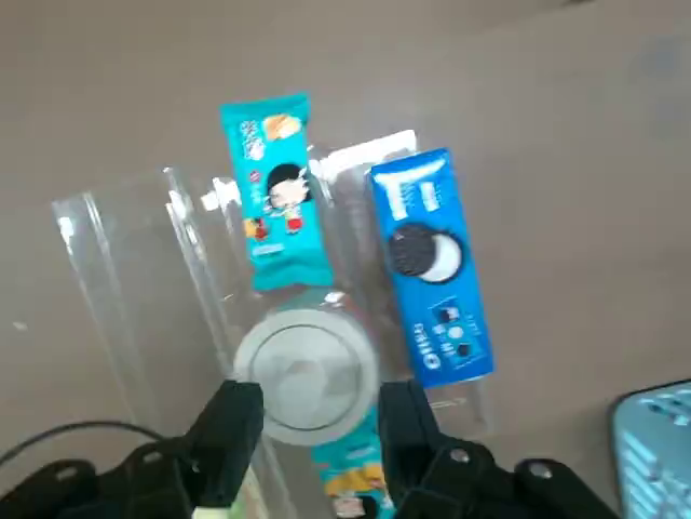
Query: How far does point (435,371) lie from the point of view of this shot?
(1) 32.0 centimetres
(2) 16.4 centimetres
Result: 1
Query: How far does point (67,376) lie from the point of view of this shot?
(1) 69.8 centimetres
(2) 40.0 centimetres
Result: 2
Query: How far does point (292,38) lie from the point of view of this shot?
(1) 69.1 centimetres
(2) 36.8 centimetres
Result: 2
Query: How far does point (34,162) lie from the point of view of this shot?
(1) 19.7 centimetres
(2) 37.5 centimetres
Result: 2
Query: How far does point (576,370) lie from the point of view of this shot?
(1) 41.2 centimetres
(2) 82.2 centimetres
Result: 1
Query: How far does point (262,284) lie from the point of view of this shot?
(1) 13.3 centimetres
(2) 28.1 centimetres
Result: 2
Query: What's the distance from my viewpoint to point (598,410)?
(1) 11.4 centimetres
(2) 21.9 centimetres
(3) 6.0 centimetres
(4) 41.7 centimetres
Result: 4
